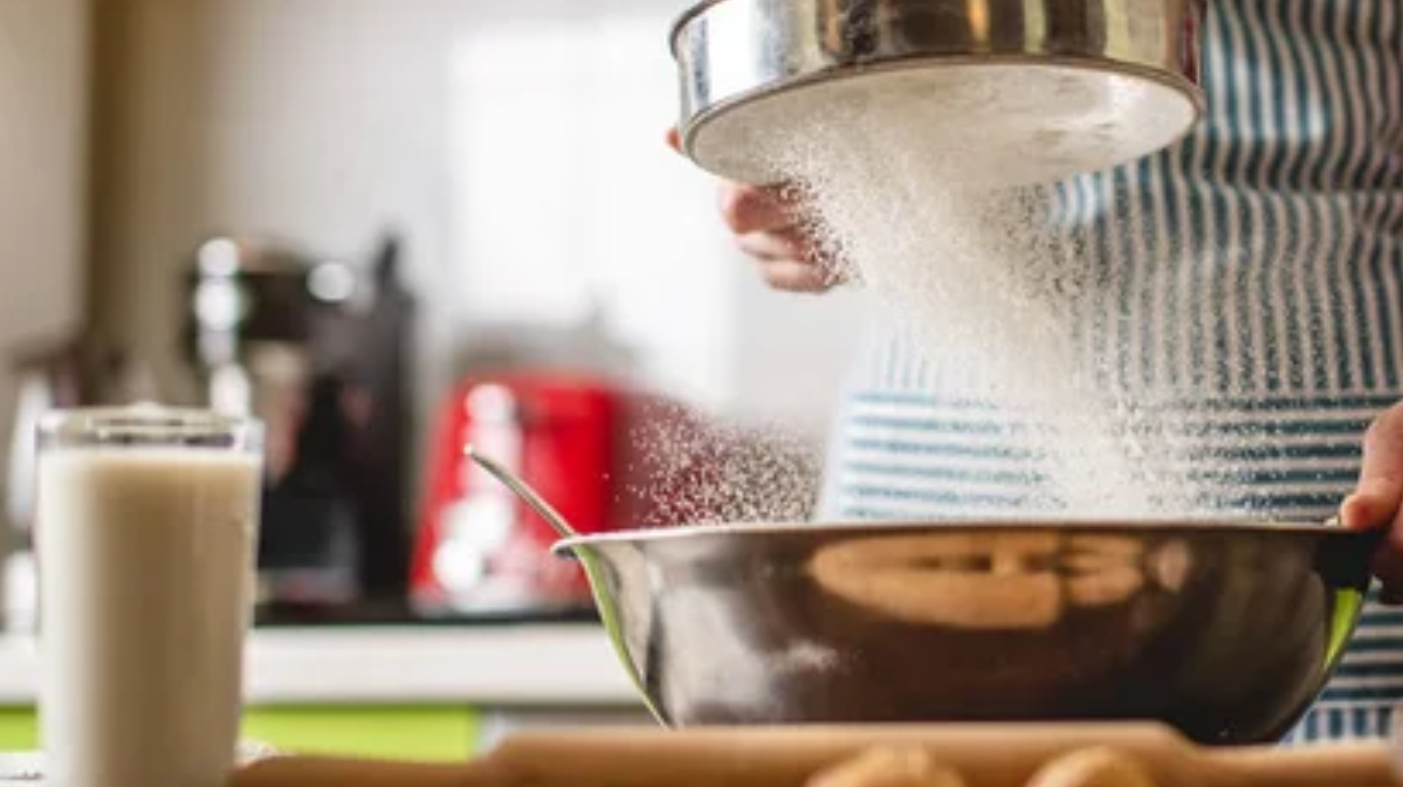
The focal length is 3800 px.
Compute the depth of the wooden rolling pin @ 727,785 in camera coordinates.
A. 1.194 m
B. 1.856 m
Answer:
A
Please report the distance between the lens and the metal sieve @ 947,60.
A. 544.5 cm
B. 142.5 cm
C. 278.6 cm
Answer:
B
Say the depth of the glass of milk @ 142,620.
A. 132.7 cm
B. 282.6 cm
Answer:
A
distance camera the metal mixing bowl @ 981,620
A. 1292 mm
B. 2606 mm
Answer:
A
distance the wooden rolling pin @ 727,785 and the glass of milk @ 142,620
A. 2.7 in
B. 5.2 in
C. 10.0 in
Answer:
C
